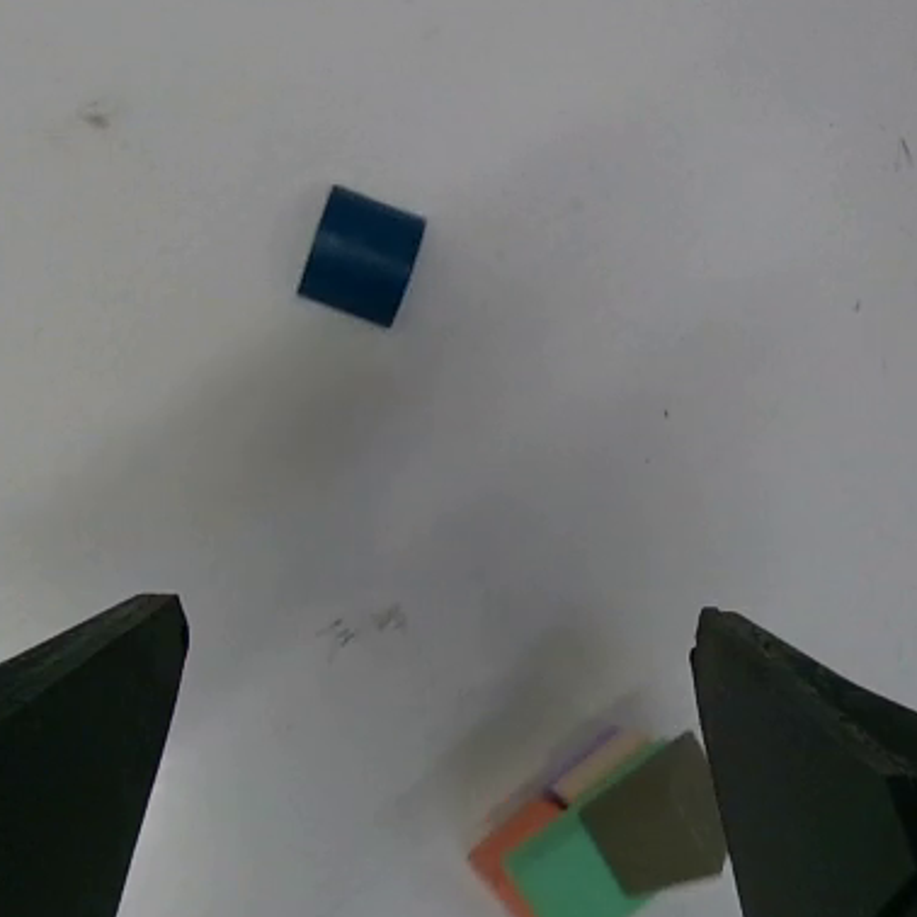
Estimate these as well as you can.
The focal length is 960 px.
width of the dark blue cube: 0.029 meters
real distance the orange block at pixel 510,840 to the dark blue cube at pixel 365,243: 0.179 meters
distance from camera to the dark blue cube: 0.278 meters
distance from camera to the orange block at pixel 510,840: 0.276 meters
